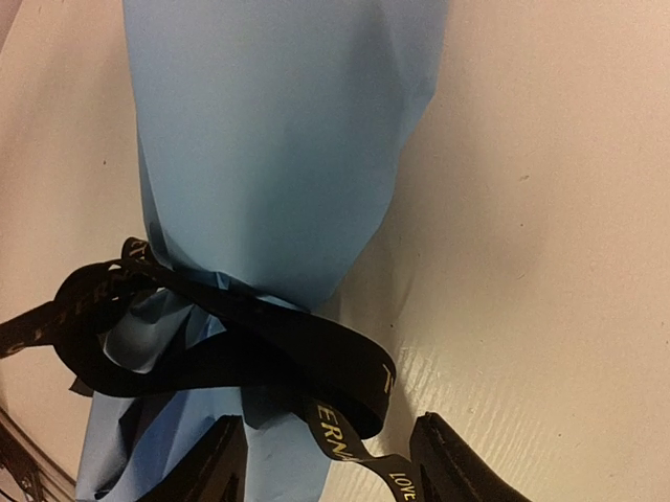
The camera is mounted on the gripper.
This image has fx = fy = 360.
The picture puts the point at (164, 222) at a depth of 10.7 centimeters.
The estimated depth of the point at (451, 194) from the camera is 17.3 centimeters.
Along the camera's viewing axis, the point at (572, 445) is 15.5 centimeters out.
Measured from the camera, the point at (572, 186) is 15.7 centimeters away.
The range from the camera to the point at (187, 37) is 8.0 centimeters.
Along the camera's viewing axis, the point at (597, 23) is 14.5 centimeters out.
Looking through the camera, the point at (422, 145) is about 17.6 centimeters away.
